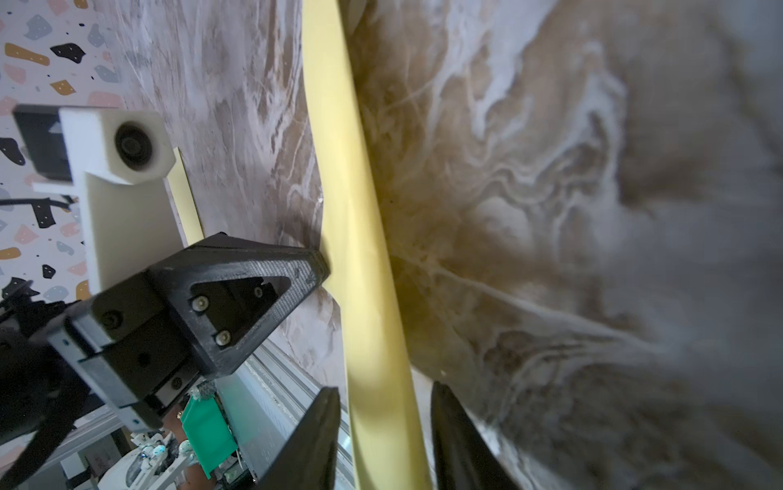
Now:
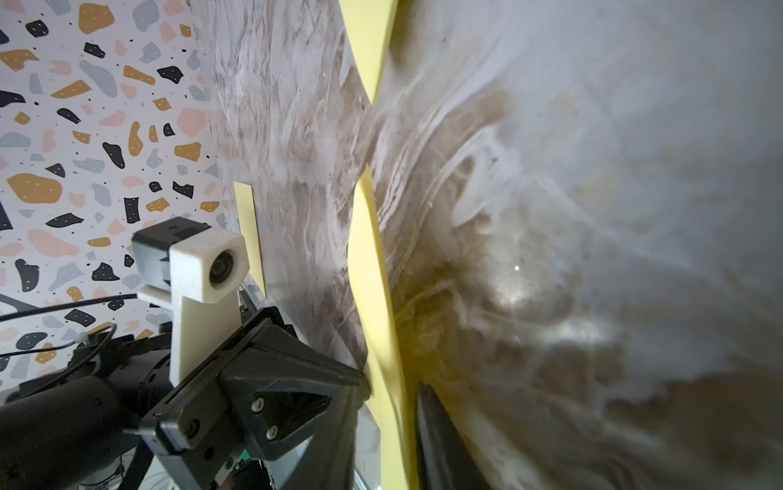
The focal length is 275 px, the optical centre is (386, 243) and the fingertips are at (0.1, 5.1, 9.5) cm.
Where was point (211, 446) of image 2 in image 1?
[146, 353]
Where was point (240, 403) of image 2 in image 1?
[176, 300]
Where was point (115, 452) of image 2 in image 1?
[37, 402]
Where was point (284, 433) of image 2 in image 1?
[238, 337]
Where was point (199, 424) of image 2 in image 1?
[121, 317]
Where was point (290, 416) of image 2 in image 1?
[244, 324]
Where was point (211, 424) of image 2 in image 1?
[140, 321]
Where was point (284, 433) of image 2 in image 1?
[238, 337]
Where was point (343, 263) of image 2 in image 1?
[274, 158]
